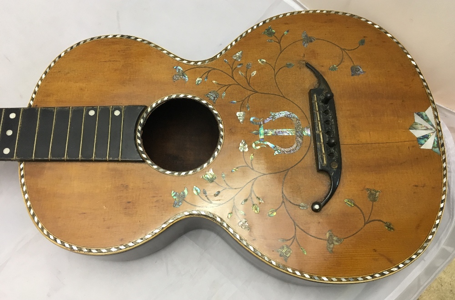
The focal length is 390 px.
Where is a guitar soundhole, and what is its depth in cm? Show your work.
Location: (180, 135)
Endpoints: (144, 146), (217, 123)
Span in pixels = sqrt((217 - 144)^2 + (146 - 123)^2) = 77 px
Physical span: about 9.3 cm
Depth = focal length * physical span / span in pixels = 390 * 9.3 / 77 = 47.1 cm
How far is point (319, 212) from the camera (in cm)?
37.6
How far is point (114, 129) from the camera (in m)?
0.400
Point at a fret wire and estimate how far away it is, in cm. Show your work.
Location: (109, 133)
Endpoints: (107, 160), (111, 106)
Span in pixels = sqrt((111 - 107)^2 + (160 - 106)^2) = 54 px
Physical span: about 5.5 cm
Depth = focal length * physical span / span in pixels = 390 * 5.5 / 54 = 39.7 cm
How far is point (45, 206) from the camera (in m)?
0.387
